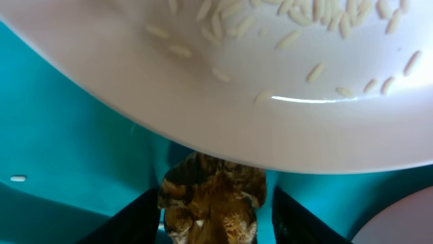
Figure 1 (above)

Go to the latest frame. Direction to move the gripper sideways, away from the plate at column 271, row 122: left.
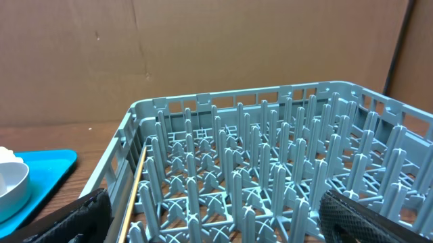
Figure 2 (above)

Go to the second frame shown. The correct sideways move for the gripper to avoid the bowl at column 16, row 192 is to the right.
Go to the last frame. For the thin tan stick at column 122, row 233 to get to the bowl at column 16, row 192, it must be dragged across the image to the left.
